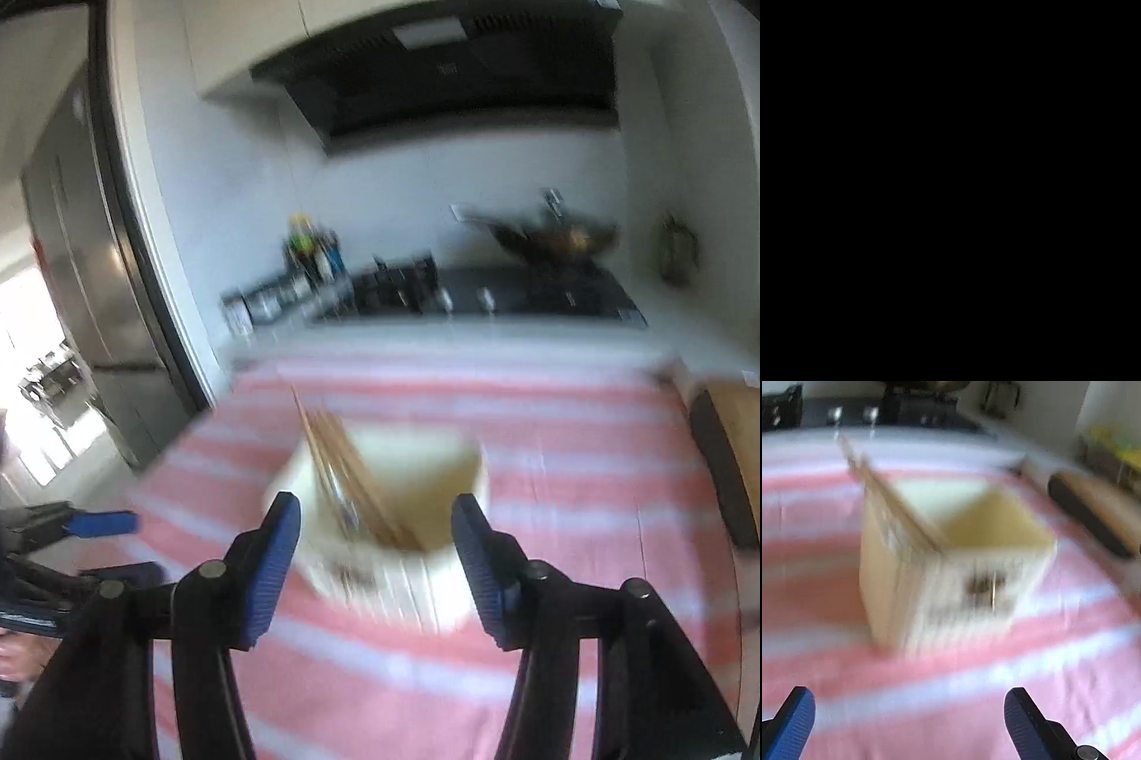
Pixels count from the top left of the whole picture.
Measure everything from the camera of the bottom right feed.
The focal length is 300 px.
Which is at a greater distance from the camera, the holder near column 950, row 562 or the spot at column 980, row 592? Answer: the spot at column 980, row 592
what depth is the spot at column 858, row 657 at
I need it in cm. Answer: 26.6 centimetres
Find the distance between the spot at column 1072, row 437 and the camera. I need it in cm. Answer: 83.0 centimetres
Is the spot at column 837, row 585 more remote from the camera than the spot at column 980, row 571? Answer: yes
